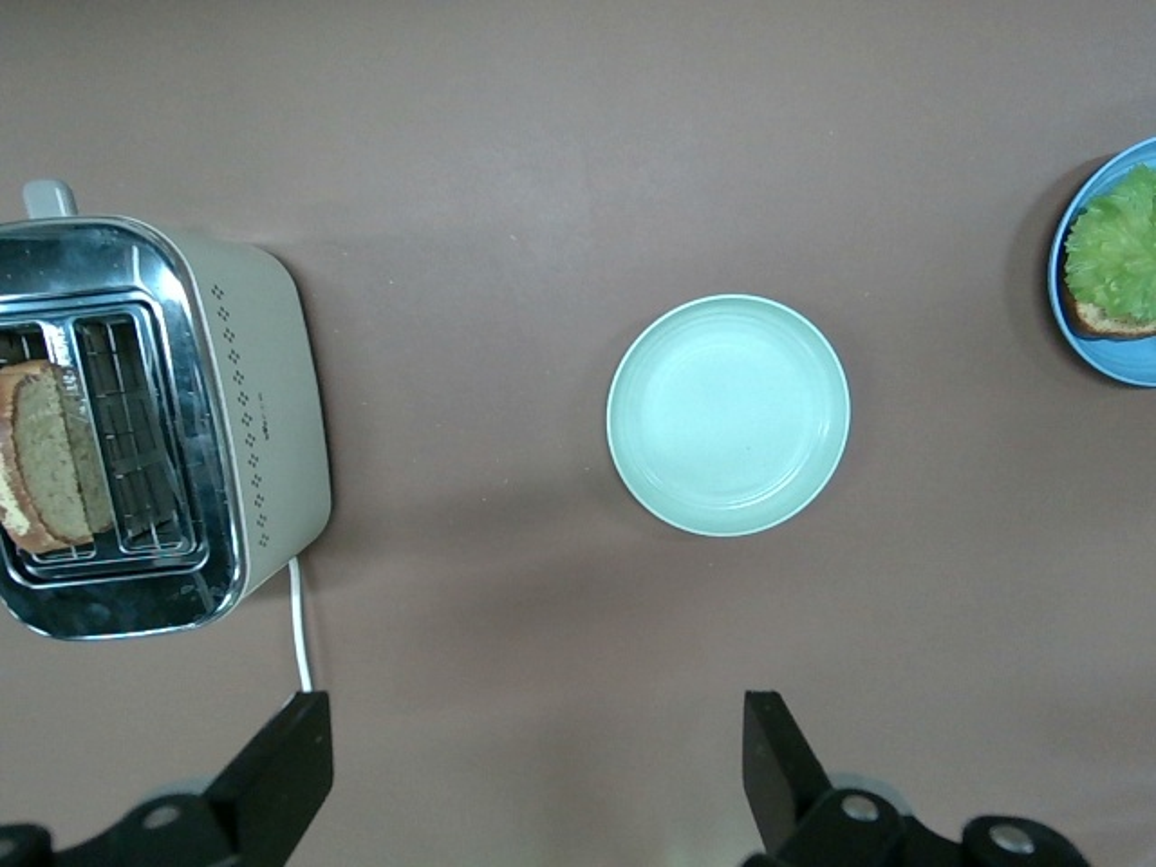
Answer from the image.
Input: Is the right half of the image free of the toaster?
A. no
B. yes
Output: B
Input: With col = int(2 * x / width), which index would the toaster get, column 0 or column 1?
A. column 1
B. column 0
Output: B
